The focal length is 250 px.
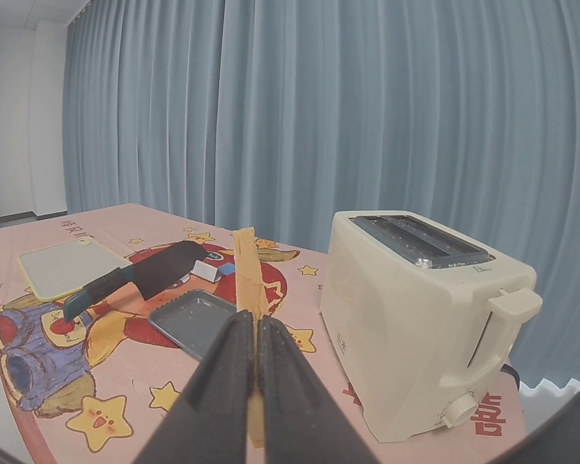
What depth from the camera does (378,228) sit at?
0.268m

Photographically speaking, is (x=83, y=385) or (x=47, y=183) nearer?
(x=83, y=385)

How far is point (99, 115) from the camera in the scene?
1.764 m

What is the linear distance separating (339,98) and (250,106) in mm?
434

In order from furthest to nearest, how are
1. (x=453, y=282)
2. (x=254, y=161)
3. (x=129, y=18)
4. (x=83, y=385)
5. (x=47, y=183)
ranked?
1. (x=47, y=183)
2. (x=129, y=18)
3. (x=254, y=161)
4. (x=83, y=385)
5. (x=453, y=282)

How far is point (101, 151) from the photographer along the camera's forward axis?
1852 mm

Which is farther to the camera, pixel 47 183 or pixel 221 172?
pixel 47 183

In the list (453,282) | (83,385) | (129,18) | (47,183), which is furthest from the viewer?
(47,183)

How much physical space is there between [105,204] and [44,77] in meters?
2.297

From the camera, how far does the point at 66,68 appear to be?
2.002 metres

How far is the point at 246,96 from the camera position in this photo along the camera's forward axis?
110.4 centimetres

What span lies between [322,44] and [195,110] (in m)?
0.790

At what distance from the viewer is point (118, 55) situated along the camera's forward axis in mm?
1445

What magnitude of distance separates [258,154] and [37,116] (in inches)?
137.45

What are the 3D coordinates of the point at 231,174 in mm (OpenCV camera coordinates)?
(-302, -296, 1238)

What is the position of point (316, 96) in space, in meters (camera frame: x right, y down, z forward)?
(0.127, -0.576, 0.966)

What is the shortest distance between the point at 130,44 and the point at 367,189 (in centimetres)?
210.1

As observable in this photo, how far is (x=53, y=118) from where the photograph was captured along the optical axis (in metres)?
2.191

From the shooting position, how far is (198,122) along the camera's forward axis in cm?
124.2

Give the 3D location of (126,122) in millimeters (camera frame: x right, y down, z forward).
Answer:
(-1304, -850, 1580)

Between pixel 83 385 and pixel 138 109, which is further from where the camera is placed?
pixel 138 109

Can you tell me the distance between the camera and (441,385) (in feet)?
0.542

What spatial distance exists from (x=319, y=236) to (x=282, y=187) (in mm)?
286
